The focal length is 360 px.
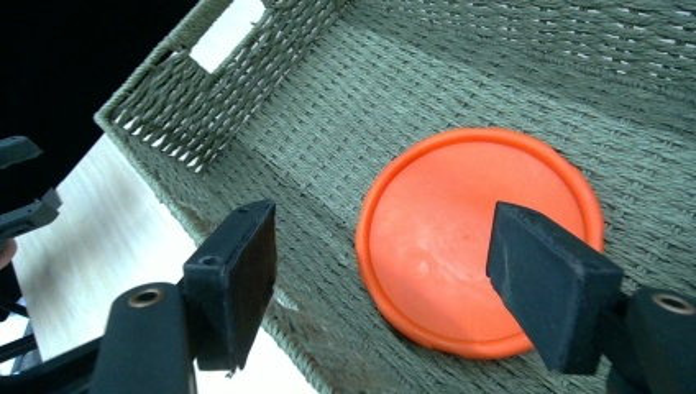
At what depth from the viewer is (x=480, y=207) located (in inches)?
9.37

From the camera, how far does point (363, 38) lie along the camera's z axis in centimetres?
36.0

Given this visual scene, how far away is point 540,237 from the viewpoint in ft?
0.260

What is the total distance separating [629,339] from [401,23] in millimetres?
345

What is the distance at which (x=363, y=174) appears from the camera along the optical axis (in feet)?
0.985

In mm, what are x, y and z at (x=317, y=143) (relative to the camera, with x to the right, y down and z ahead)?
(-28, -50, 333)

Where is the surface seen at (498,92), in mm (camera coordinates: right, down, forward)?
(119, -82, 280)

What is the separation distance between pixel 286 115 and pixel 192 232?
198mm

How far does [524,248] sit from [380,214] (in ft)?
0.580

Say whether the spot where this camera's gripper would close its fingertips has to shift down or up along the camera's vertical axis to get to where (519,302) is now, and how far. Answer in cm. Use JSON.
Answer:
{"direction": "down", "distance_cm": 1.9}

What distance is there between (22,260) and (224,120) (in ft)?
1.180

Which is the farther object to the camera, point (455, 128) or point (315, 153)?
point (315, 153)

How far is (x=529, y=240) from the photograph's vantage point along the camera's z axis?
83 mm

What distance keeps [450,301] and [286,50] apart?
0.941 feet

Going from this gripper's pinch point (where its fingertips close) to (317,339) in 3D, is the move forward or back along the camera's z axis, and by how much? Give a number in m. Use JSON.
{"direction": "forward", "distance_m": 0.065}

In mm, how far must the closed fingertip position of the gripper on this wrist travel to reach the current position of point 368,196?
153

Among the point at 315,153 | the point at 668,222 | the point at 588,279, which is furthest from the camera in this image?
the point at 315,153

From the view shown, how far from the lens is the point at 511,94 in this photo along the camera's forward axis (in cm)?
27.5

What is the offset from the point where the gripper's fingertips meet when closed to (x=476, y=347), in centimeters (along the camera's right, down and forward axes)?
(6.6, 8.0, 9.2)

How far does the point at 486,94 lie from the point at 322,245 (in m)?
0.179

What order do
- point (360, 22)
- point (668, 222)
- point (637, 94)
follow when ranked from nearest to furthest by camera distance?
point (668, 222) < point (637, 94) < point (360, 22)

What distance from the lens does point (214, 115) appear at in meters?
0.345

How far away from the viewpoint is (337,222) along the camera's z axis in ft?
0.961

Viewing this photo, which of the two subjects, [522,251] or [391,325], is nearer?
[522,251]

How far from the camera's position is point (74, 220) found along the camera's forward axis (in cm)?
45.2

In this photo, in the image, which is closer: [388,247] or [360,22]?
[388,247]

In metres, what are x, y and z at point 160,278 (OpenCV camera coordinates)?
(-0.186, 0.081, 0.353)
